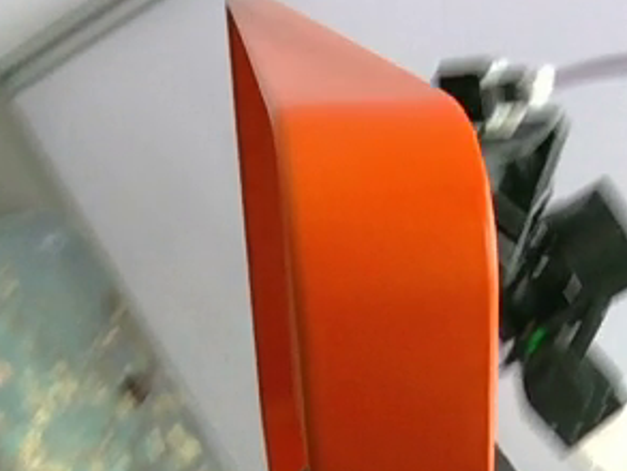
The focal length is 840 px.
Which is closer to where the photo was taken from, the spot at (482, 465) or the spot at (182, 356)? spot at (482, 465)
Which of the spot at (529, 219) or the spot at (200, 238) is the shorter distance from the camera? spot at (529, 219)
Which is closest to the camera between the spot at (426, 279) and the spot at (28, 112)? spot at (426, 279)
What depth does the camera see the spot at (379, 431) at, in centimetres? 6.8
